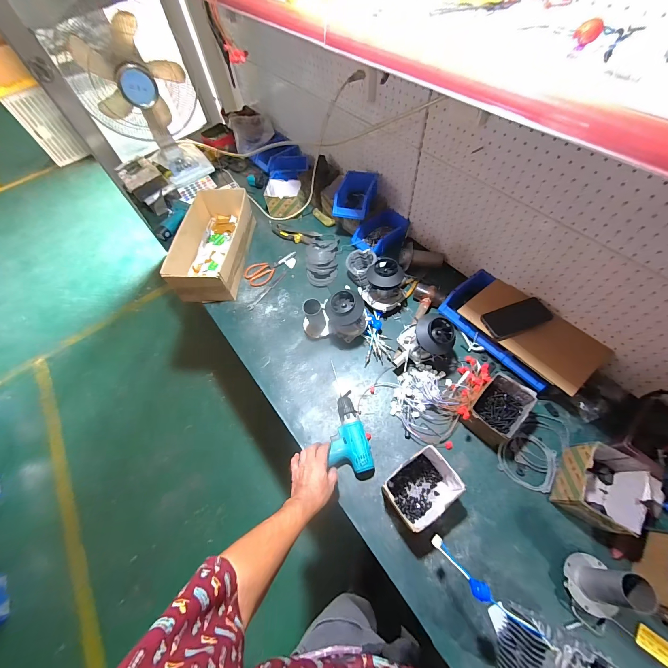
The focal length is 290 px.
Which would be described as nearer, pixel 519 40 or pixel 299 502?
pixel 519 40

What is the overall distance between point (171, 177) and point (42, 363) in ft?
4.706

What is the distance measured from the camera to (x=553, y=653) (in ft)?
1.394

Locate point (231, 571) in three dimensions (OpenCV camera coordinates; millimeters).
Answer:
(-111, 256, 318)

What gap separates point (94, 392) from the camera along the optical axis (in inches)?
65.93

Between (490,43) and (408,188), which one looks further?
(408,188)

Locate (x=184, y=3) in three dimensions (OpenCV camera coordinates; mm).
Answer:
(-719, -1591, 1418)

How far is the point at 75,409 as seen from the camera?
161.1 cm

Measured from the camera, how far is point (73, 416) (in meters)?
1.594

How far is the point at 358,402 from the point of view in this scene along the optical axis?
0.817m

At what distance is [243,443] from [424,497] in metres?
1.054

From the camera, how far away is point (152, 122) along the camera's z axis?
4.173 feet

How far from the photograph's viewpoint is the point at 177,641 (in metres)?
0.227

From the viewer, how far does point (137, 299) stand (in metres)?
2.018

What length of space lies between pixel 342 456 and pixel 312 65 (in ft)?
5.427

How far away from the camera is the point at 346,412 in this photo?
0.763 m

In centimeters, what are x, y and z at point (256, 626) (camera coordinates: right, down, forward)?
(-26.5, 99.4, 100.2)

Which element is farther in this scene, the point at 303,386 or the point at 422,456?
the point at 303,386

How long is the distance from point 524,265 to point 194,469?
62.92 inches

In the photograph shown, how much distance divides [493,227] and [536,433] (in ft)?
1.799

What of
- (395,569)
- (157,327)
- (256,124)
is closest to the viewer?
(395,569)

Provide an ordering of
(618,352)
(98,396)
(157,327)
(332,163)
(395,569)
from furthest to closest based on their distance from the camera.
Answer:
(157,327) > (98,396) > (332,163) > (618,352) > (395,569)

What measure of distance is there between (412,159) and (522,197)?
1.155 ft
